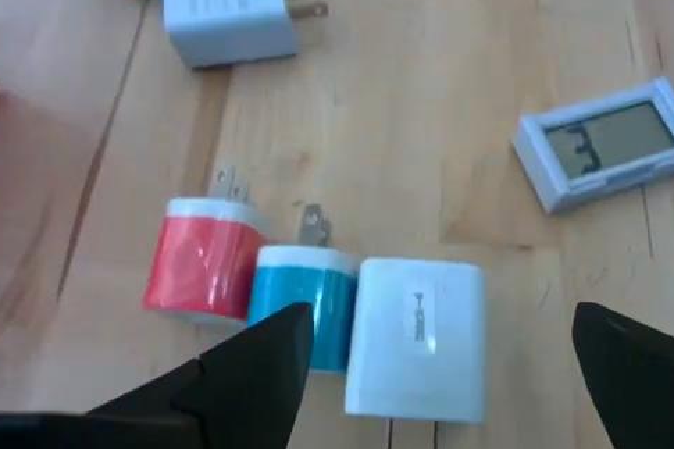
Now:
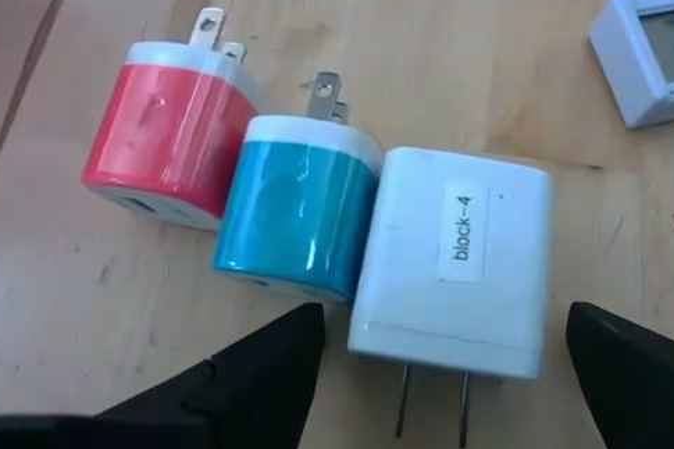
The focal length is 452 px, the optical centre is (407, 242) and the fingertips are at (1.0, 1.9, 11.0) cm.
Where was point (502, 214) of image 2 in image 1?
[447, 303]
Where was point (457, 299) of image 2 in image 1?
[420, 369]
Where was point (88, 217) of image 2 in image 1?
[139, 326]
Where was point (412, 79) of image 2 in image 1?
[378, 191]
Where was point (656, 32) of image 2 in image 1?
[558, 141]
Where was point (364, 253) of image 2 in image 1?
[351, 342]
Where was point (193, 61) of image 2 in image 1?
[215, 211]
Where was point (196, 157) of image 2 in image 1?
[224, 281]
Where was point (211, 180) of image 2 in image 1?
[235, 294]
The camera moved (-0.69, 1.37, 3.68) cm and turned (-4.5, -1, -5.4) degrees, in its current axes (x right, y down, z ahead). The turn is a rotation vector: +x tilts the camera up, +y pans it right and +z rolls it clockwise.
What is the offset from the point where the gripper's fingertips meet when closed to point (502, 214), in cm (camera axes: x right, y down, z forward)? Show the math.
Match in image 1: (447, 303)
Lens distortion: small
Corrected for the turn = (447, 303) rotated by (4.5, 1, 5.4) degrees = (450, 271)
Disparity in y = 271 - 214 = 57 px
Pixels from centre = 271 - 242 = 29 px
Depth = (focal length * move down - pixels from centre * move ahead) / disparity = (452 * 1.37 - 29 * 3.68) / 57 = (619.24 - 106.72) / 57 = 512.52 / 57 = 9.0 cm
Right of the camera = (x - centre x) * depth / focal length = (502 - 407) * 9.0 / 452 = 1.9 cm
Down from the camera = (y - centre y) * depth / focal length = (214 - 242) * 9.0 / 452 = -0.6 cm
Offset = (right, down, depth) - fingertips = (1.9, -0.6, 9.0) - (1.0, 1.9, 11.0) = (0.9, -2.5, -2.0) cm
Between the fingers? no
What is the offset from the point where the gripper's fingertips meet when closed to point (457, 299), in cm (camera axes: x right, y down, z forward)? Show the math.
Match in image 1: (420, 369)
Lens distortion: small
Corrected for the turn = (420, 369) rotated by (4.5, 1, 5.4) degrees = (417, 333)
Disparity in x = 417 - 457 = -40 px
Pixels from centre = 417 - 407 = 10 px
Depth = (focal length * move right - pixels from centre * move ahead) / disparity = (452 * (-0.69) - 10 * 3.68) / (-40) = (-311.88 - 36.8) / (-40) = -348.68 / (-40) = 8.7 cm
Right of the camera = (x - centre x) * depth / focal length = (457 - 407) * 8.7 / 452 = 1.0 cm
Down from the camera = (y - centre y) * depth / focal length = (299 - 242) * 8.7 / 452 = 1.1 cm
Offset = (right, down, depth) - fingertips = (1.0, 1.1, 8.7) - (1.0, 1.9, 11.0) = (0.0, -0.8, -2.3) cm
Between the fingers? maybe
